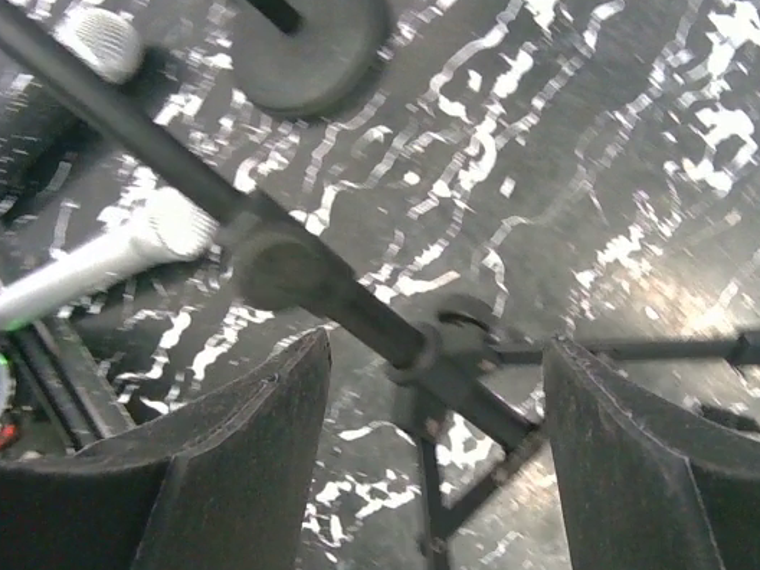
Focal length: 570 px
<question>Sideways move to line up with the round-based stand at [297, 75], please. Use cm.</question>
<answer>The TCP must translate sideways to align with the round-based stand at [297, 75], by 9.0 cm left.</answer>
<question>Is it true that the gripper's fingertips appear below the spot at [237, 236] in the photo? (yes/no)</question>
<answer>Yes.</answer>
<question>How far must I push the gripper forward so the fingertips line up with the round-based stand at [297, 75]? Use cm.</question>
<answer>The remaining forward travel before the fingers are even with the round-based stand at [297, 75] is 24.6 cm.</answer>
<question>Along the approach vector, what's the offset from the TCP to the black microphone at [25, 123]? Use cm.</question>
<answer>The forward distance from the fingertips along the gripper's axis to the black microphone at [25, 123] is 27.9 cm.</answer>
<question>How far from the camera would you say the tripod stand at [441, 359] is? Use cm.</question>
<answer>The distance from the camera to the tripod stand at [441, 359] is 18.4 cm.</answer>
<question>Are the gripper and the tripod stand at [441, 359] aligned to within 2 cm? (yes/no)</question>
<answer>No</answer>
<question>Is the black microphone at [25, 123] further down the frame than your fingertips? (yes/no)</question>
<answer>No.</answer>
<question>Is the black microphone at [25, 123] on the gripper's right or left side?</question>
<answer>Compared with the jaws, the black microphone at [25, 123] is off to the left.</answer>
